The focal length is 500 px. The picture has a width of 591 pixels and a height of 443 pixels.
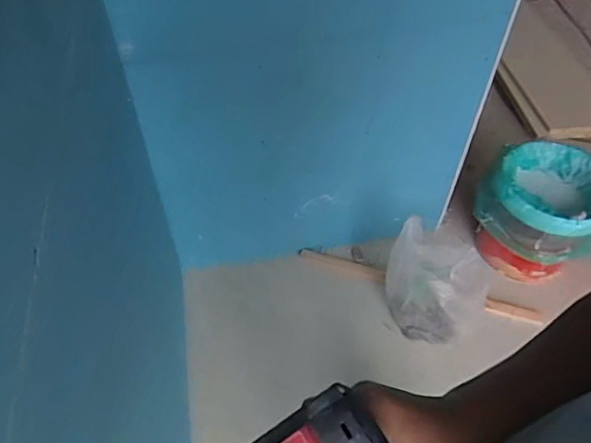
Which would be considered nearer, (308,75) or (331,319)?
(308,75)

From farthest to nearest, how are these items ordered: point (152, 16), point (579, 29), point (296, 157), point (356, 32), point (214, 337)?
1. point (579, 29)
2. point (214, 337)
3. point (296, 157)
4. point (356, 32)
5. point (152, 16)

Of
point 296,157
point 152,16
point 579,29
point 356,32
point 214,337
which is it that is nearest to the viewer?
point 152,16

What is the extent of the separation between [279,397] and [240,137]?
0.79 m

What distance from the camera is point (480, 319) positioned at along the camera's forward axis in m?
1.46

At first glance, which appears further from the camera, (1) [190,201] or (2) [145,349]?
(1) [190,201]

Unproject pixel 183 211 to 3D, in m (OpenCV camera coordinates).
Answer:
(-0.325, -0.030, 1.445)

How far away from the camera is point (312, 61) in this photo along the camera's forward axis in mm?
1177

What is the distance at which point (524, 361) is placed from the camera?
0.41m

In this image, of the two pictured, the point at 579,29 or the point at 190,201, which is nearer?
the point at 190,201

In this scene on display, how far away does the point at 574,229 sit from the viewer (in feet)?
4.47

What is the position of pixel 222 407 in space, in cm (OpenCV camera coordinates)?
(-21.6, 54.1, 152.3)

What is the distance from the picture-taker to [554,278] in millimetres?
1593

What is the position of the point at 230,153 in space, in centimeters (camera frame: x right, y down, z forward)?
(-17.7, -18.3, 134.1)

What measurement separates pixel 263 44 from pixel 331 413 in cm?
94.6

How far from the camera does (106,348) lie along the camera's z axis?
3.644 feet

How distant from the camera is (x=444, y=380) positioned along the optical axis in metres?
1.52

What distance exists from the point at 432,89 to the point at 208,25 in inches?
23.75

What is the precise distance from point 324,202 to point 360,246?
9.85 inches

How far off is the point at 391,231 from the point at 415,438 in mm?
1345

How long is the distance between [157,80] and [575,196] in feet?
4.04

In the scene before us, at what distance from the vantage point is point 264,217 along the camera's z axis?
60.24 inches

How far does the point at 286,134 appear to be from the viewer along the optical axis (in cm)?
133.8
